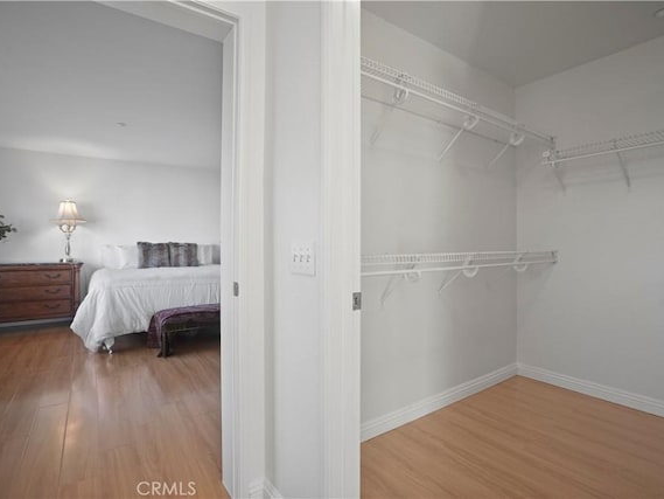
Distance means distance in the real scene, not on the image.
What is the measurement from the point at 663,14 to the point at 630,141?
72 cm

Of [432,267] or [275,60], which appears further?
[432,267]

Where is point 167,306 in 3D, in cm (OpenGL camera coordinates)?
(-178, -62, -404)

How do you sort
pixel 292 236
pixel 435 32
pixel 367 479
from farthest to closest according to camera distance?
1. pixel 435 32
2. pixel 367 479
3. pixel 292 236

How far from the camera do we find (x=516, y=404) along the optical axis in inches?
99.1

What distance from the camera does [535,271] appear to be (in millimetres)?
2984

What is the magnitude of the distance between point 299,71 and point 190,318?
2896 millimetres

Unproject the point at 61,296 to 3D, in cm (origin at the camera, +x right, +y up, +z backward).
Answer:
(-351, -61, -483)

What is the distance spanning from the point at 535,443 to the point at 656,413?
990mm

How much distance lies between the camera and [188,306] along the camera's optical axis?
395 cm

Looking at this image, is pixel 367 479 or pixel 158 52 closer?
pixel 367 479

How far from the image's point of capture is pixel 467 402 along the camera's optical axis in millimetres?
2560

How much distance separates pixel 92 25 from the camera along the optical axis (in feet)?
7.33

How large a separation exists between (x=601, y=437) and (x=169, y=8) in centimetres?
294

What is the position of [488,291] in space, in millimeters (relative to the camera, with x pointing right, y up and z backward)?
(1181, -318, -2842)

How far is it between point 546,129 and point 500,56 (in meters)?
0.71

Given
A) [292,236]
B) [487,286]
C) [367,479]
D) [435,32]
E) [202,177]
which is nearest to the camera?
[292,236]

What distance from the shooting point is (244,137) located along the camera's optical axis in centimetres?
149

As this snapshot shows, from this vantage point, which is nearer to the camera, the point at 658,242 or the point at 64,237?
the point at 658,242

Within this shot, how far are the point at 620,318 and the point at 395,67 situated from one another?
2.22 meters

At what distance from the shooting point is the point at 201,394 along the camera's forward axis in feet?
8.79

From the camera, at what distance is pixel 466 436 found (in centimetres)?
212

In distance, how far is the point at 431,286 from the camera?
7.99 feet
